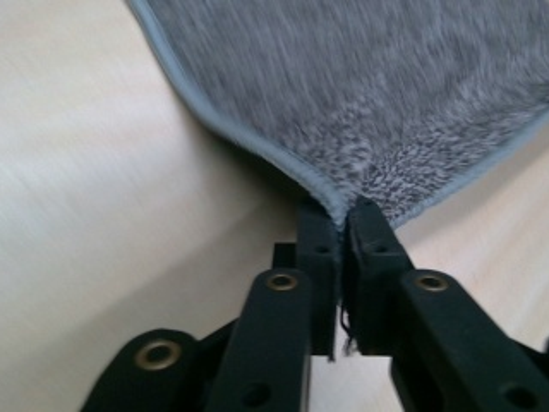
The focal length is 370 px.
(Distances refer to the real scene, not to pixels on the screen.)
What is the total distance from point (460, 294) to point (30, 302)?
10.2 centimetres

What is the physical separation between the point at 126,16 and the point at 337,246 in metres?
0.11

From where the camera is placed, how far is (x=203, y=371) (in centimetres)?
6.1

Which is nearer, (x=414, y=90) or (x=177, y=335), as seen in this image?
(x=177, y=335)

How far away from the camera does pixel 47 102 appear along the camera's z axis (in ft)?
0.39

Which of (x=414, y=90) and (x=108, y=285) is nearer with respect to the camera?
(x=108, y=285)

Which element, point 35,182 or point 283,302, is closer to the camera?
point 283,302

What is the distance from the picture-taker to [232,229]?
0.399 ft

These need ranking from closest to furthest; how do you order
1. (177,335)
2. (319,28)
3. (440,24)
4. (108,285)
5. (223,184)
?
(177,335)
(108,285)
(223,184)
(319,28)
(440,24)

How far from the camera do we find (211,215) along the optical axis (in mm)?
121

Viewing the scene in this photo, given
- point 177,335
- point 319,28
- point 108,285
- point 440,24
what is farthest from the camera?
point 440,24

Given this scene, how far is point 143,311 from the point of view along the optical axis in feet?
0.35

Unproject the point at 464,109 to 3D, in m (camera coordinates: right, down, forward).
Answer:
(0.089, -0.046, 0.168)

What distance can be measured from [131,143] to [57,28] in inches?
1.84

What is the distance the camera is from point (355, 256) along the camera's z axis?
79 mm

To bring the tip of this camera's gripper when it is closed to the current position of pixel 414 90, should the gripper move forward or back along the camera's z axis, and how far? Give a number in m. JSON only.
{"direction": "forward", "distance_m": 0.052}

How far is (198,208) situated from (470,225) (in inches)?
4.50

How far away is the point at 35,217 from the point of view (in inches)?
4.16

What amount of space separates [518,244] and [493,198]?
24 millimetres

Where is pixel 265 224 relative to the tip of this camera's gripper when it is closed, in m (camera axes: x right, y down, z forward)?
(-0.021, -0.001, 0.013)

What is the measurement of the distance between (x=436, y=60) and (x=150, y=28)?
132 millimetres

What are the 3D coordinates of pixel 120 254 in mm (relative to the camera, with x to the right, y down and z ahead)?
(-43, 14, 109)

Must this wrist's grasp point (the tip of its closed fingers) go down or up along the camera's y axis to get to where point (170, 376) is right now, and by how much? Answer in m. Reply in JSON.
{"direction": "down", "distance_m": 0.017}

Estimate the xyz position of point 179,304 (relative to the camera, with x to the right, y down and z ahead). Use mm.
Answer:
(-27, 28, 109)

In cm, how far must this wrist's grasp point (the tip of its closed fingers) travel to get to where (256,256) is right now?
2.7

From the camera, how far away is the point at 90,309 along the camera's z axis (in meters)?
0.10

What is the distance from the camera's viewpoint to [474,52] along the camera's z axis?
19.1 centimetres
